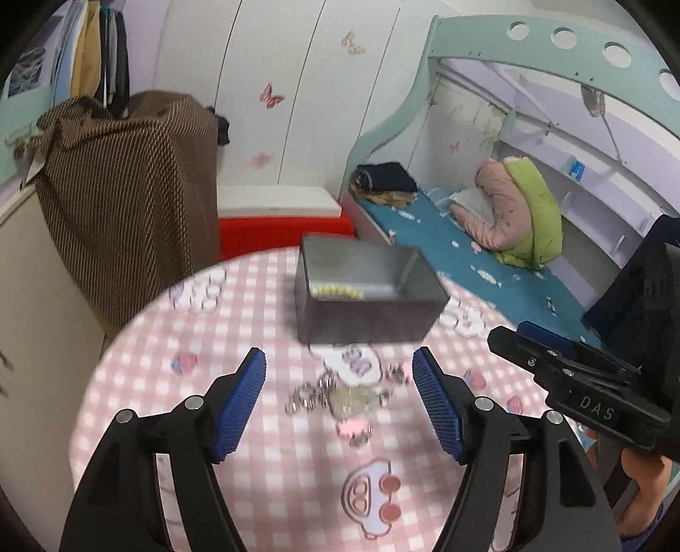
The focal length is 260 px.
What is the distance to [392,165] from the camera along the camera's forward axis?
4.466ft

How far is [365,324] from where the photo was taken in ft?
0.801

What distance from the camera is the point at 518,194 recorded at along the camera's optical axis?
1.117 m

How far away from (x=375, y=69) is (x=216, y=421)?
61.49 inches

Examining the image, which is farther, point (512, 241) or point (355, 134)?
point (355, 134)

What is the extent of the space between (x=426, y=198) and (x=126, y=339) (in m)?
1.753

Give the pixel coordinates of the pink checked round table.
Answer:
[140, 382]

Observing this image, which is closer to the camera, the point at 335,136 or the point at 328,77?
the point at 328,77

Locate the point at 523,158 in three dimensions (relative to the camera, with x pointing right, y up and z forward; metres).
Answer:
(1.074, 0.749, 1.153)

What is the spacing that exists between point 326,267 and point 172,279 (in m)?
0.561

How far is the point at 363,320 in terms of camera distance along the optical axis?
0.784ft

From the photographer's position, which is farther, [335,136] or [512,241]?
[335,136]

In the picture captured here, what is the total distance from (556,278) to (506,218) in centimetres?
63.9

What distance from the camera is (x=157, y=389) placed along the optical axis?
0.565ft

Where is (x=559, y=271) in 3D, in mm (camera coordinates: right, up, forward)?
(1433, 85, 1296)

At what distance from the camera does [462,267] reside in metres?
1.047

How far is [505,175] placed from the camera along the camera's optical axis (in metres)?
1.170

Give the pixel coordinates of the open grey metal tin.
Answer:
(366,297)

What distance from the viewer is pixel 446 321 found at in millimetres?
326
